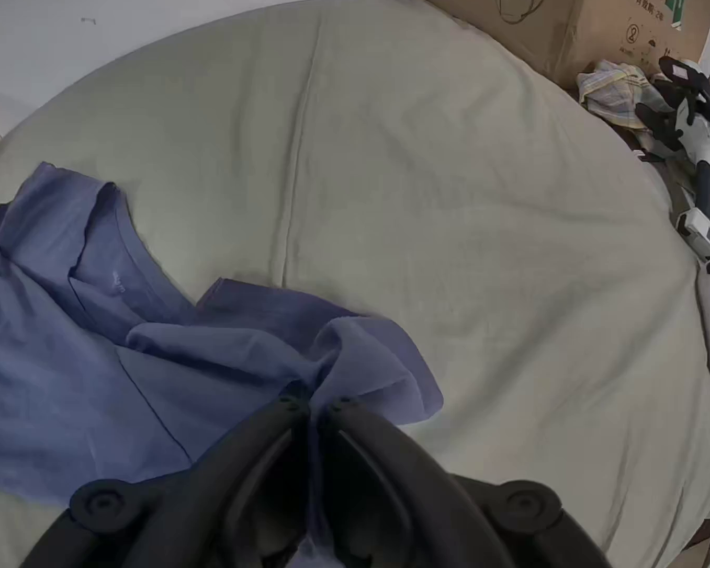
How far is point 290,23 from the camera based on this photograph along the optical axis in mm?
410

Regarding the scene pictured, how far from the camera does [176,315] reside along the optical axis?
0.546 feet

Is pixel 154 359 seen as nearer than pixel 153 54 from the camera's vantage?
Yes

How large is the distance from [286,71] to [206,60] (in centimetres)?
18.9

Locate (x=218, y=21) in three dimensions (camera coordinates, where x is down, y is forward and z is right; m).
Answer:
(-0.659, 0.488, -0.319)

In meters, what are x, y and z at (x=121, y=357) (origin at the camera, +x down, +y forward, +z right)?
(0.050, 0.145, -0.145)

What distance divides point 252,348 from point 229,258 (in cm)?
7.4

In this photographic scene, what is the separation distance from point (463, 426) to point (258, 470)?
0.120 m

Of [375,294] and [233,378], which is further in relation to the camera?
[375,294]

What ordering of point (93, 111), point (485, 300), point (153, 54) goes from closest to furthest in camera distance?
point (485, 300), point (93, 111), point (153, 54)

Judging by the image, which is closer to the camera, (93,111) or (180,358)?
(180,358)

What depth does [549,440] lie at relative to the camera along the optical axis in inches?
5.43

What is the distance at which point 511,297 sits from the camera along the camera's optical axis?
17.6cm

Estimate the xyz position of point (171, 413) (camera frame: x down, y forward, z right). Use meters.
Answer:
(0.076, 0.136, -0.100)

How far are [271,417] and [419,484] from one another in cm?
4.8

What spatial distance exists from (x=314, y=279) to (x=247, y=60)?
1.244ft

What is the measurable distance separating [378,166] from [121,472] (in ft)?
0.925

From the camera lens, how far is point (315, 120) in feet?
0.818

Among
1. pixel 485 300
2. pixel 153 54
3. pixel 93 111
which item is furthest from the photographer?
pixel 153 54

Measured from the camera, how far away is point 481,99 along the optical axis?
0.275m

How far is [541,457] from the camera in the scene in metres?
0.134

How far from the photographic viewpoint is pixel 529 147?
241 millimetres

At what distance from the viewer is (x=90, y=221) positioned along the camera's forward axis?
19.2 cm
